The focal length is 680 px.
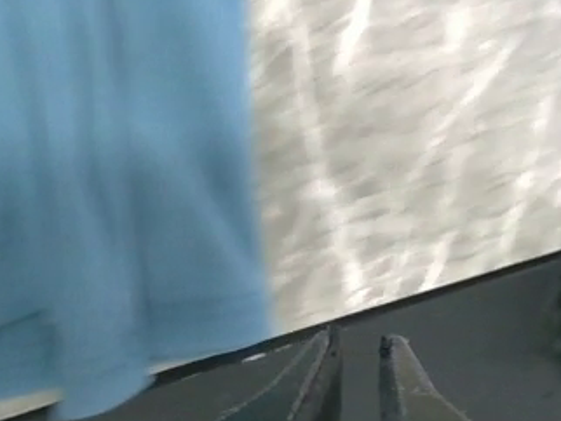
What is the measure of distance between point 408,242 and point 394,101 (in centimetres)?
6.4

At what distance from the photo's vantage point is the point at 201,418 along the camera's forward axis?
0.874 feet

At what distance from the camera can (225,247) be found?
250mm

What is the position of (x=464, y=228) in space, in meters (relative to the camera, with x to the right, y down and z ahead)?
(0.090, 0.009, 0.327)

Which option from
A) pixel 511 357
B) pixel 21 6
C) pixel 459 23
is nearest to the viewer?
pixel 21 6

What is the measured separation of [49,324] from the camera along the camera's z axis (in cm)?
22.5

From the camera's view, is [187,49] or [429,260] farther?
[429,260]

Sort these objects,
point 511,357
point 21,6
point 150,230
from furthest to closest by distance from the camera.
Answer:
point 511,357 > point 150,230 > point 21,6

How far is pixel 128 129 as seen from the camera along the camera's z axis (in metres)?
0.23

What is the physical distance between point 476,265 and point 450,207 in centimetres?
3.7

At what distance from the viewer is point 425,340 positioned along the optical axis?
322mm

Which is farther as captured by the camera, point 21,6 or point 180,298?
point 180,298

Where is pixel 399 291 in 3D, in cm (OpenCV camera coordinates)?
(5.5, 3.8, 31.1)

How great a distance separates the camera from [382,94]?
0.953 feet

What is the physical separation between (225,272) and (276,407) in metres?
0.15

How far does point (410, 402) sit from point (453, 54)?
239mm

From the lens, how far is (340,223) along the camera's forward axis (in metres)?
0.29

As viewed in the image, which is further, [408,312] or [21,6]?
[408,312]

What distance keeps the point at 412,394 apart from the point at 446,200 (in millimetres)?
226

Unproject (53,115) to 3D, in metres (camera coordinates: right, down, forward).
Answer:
(-0.066, -0.027, 0.215)

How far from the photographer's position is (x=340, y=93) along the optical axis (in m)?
0.28

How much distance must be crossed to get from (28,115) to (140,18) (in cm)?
4.5

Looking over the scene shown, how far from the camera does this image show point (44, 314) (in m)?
0.22
